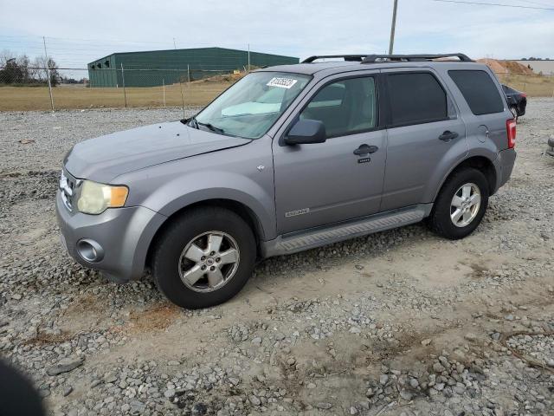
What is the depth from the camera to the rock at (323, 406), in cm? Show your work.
Opposite edges: (315, 404), (332, 406)
Real size parallel to the image plane: about 9.4 cm
Size in pixels = sqrt((332 - 315)^2 + (406 - 404)^2) = 17 px
Focal length: about 470 px
Depth = focal length * real size / size in pixels = 470 * 9.4 / 17 = 259.9 cm
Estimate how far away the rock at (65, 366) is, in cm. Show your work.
Opposite edges: (48, 375), (83, 357)
Real size parallel to the image plane: about 24.3 cm
Size in pixels = sqrt((83 - 48)^2 + (375 - 357)^2) = 39 px
Depth = focal length * real size / size in pixels = 470 * 24.3 / 39 = 292.8 cm
